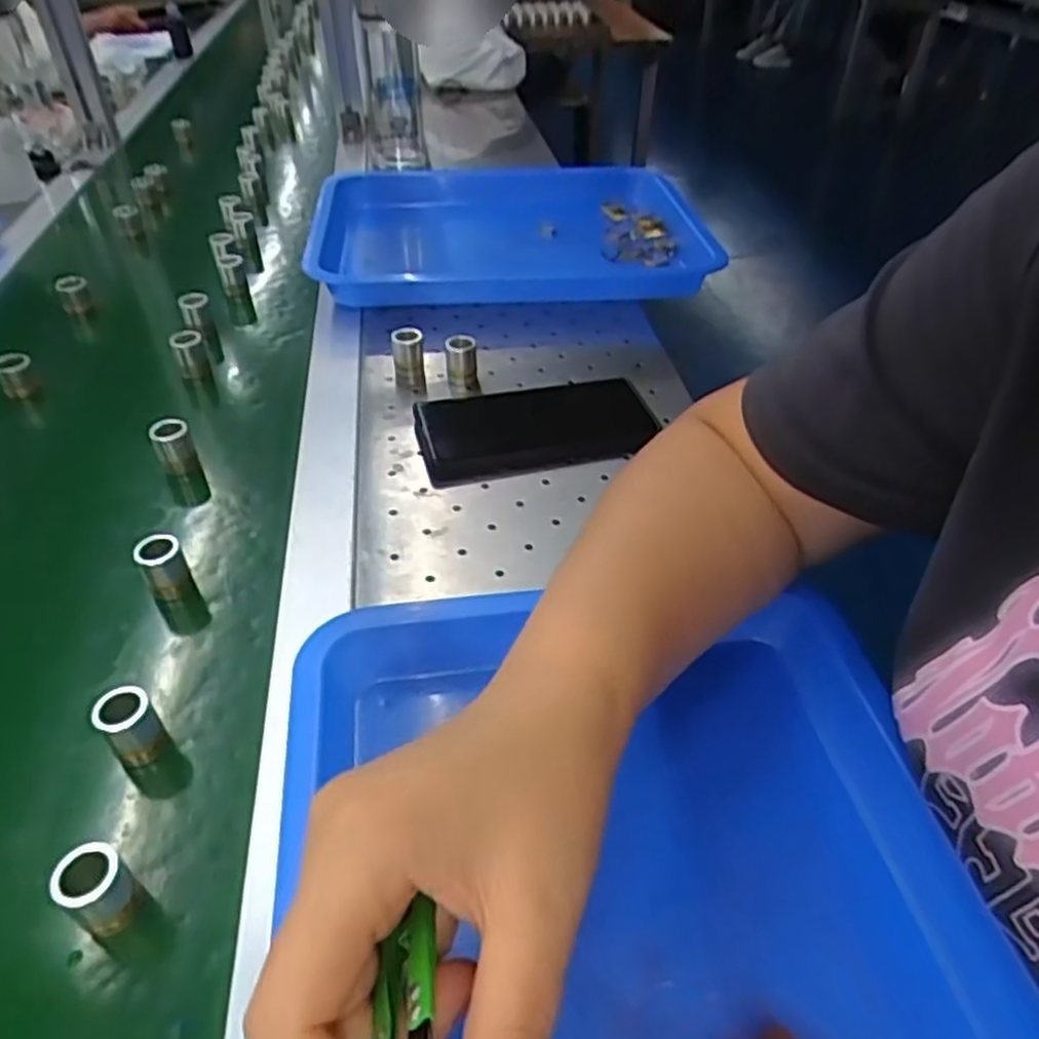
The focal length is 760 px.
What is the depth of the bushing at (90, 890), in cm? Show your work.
Edge pixels: (64, 856), (130, 923)
Physical size across the view: about 3.6 cm
Size in pixels = sqrt((130 - 64)^2 + (923 - 856)^2) = 94 px
Distance from the camera = focal length * physical size / size in pixels = 760 * 3.6 / 94 = 29.1 cm
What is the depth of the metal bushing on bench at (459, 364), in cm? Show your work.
Edge pixels: (459, 334), (463, 393)
Physical size across the view: about 4.5 cm
Size in pixels = sqrt((463 - 459)^2 + (393 - 334)^2) = 59 px
Distance from the camera = focal length * physical size / size in pixels = 760 * 4.5 / 59 = 58.0 cm
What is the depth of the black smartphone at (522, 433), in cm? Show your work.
Edge pixels: (418, 446), (654, 417)
Physical size across the view: about 16.7 cm
Size in pixels = sqrt((654 - 418)^2 + (446 - 417)^2) = 238 px
Distance from the camera = focal length * physical size / size in pixels = 760 * 16.7 / 238 = 53.3 cm
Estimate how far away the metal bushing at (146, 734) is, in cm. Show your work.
Edge pixels: (106, 691), (178, 792)
Physical size across the view: about 5.5 cm
Size in pixels = sqrt((178 - 106)^2 + (792 - 691)^2) = 124 px
Distance from the camera = focal length * physical size / size in pixels = 760 * 5.5 / 124 = 33.7 cm
